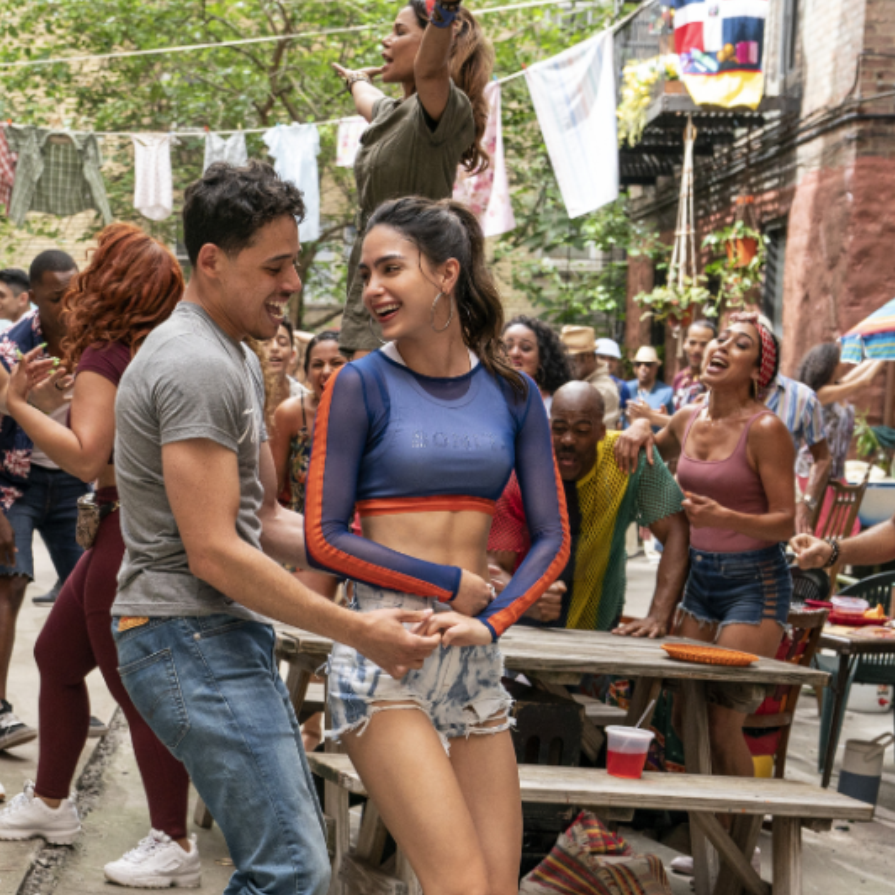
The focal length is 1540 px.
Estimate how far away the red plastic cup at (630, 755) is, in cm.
474.6
